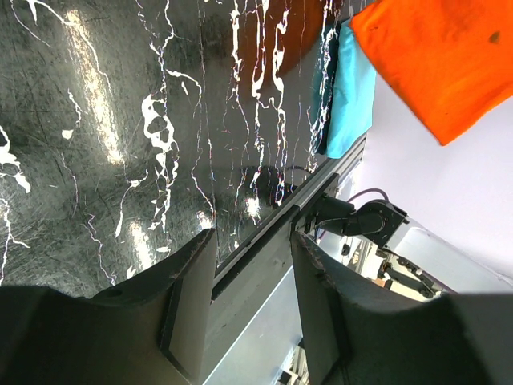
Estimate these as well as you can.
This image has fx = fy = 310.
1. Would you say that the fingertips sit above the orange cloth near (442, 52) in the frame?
No.
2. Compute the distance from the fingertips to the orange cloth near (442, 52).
~42.2 centimeters.
